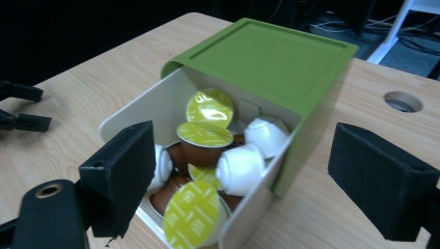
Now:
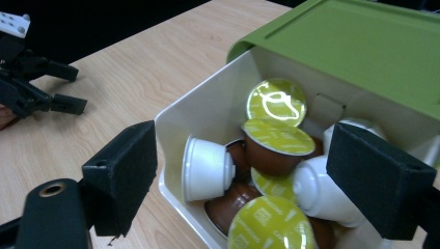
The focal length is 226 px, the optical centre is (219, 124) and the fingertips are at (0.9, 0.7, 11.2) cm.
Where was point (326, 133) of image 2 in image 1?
[245, 129]
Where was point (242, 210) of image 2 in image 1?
[175, 194]
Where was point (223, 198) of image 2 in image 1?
[163, 189]
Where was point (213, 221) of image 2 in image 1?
[156, 209]
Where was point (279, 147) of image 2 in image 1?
[201, 142]
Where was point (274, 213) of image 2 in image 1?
[196, 193]
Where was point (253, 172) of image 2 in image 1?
[190, 166]
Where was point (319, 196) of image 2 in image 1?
[230, 177]
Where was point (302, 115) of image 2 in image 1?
[230, 117]
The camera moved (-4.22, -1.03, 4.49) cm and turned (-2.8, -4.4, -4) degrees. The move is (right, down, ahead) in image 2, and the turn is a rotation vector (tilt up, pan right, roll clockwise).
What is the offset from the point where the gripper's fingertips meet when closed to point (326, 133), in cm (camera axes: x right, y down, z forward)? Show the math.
Match in image 1: (245, 129)
Lens distortion: small
With the camera's turn undone = (245, 129) rotated by (2.8, 4.4, 4) degrees = (263, 120)
Parallax in x = 263 - 326 = -63 px
Pixels from centre = 263 - 219 = 44 px
Depth = (focal length * move right - pixels from centre * move ahead) / parallax = (226 * (-4.22) - 44 * 4.49) / (-63) = (-953.72 - 197.56) / (-63) = -1151.28 / (-63) = 18.3 cm
Right of the camera = (x - centre x) * depth / focal length = (326 - 219) * 18.3 / 226 = 8.7 cm
Down from the camera = (y - centre y) * depth / focal length = (133 - 124) * 18.3 / 226 = 0.7 cm
Offset = (right, down, depth) - fingertips = (8.7, 0.7, 18.3) - (0.9, 0.7, 11.2) = (7.8, 0.0, 7.1) cm
Is that point where the fingertips would close? no
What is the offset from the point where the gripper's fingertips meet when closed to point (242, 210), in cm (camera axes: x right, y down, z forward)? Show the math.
Match in image 1: (175, 194)
Lens distortion: small
With the camera's turn undone = (175, 194) rotated by (2.8, 4.4, 4) degrees = (189, 179)
Parallax in x = 189 - 242 = -53 px
Pixels from centre = 189 - 219 = -30 px
Depth = (focal length * move right - pixels from centre * move ahead) / parallax = (226 * (-4.22) - (-30) * 4.49) / (-53) = (-953.72 - (-134.7)) / (-53) = -819.02 / (-53) = 15.5 cm
Right of the camera = (x - centre x) * depth / focal length = (242 - 219) * 15.5 / 226 = 1.6 cm
Down from the camera = (y - centre y) * depth / focal length = (210 - 124) * 15.5 / 226 = 5.9 cm
Offset = (right, down, depth) - fingertips = (1.6, 5.9, 15.5) - (0.9, 0.7, 11.2) = (0.7, 5.2, 4.3) cm
Is that point where the fingertips would close? no
